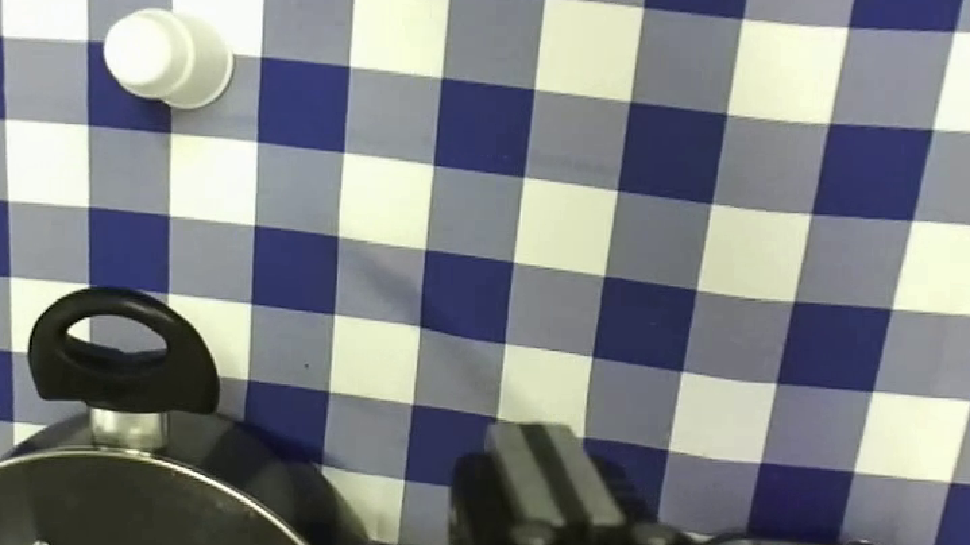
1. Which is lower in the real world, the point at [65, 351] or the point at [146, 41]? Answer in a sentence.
The point at [146, 41] is lower.
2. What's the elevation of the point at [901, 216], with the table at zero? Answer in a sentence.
It's 0 mm up.
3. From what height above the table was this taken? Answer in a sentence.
The camera is at 493 mm.
